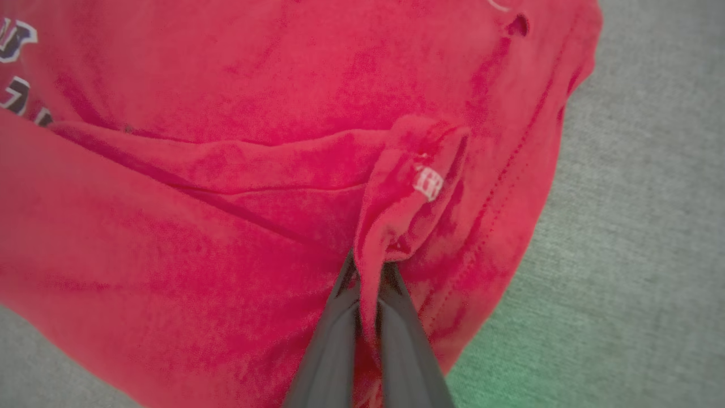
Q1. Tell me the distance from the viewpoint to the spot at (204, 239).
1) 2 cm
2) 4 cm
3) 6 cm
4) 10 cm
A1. 4

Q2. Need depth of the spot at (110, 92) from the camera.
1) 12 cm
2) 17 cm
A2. 1

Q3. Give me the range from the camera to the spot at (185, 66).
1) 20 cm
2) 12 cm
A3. 2

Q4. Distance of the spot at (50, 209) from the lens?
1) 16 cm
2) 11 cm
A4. 2

